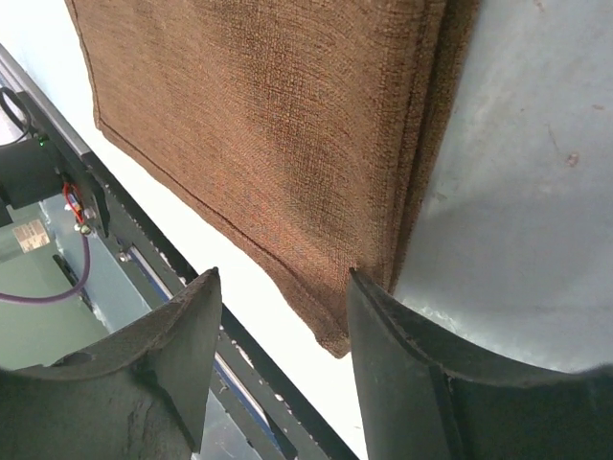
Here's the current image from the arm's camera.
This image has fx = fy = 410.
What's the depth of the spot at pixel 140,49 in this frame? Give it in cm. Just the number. 19.1
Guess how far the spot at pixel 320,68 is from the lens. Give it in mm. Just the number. 115
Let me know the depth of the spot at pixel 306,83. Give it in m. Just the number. 0.121
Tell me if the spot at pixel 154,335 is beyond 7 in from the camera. No
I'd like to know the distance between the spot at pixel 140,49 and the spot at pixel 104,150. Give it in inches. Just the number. 6.2
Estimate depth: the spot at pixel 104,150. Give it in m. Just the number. 0.322
